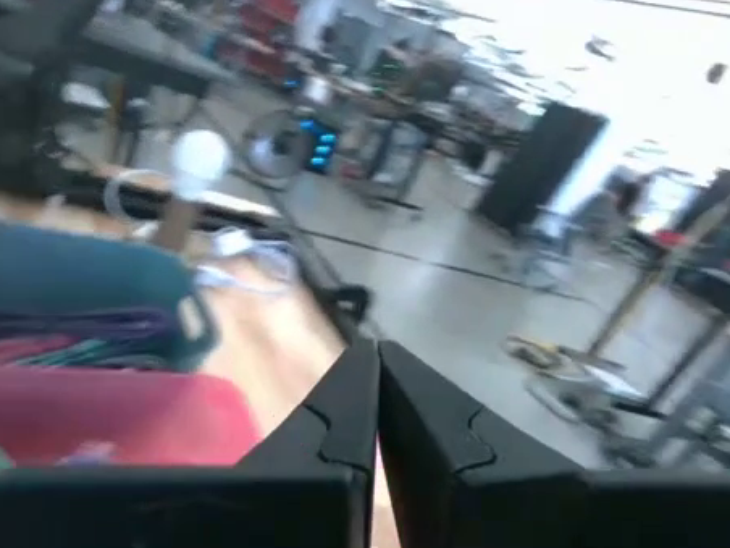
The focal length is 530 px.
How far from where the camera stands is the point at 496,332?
132.61 inches

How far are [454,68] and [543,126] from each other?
2.977 feet

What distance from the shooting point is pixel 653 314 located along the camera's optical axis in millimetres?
3672

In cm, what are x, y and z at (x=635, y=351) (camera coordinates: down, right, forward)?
(52.1, 181.6, 367.5)

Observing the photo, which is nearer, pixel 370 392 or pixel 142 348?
pixel 370 392

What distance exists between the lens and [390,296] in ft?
10.098

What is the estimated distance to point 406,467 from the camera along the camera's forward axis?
80 mm

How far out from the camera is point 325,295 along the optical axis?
661mm

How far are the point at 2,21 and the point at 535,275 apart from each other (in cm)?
451.6

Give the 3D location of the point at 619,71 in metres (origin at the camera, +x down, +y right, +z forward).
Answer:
(-1.556, 1.951, 4.162)

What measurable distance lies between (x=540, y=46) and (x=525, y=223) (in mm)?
1478

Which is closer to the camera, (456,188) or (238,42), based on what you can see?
(238,42)

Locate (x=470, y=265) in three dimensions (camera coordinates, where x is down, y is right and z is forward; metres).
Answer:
(-0.067, 0.853, 4.358)

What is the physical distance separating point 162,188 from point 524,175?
4.339m

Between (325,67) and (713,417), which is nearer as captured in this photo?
(713,417)

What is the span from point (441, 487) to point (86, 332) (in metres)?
0.362

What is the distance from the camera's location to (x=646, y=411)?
10.239 ft

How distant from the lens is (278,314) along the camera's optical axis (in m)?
0.594

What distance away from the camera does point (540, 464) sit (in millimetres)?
60

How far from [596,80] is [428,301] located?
7.964 ft

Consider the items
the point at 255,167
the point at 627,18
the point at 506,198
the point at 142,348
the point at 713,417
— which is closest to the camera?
the point at 142,348

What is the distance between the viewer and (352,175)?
463.6cm

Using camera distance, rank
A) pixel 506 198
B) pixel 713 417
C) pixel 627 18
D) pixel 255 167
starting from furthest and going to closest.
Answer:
pixel 506 198, pixel 627 18, pixel 255 167, pixel 713 417
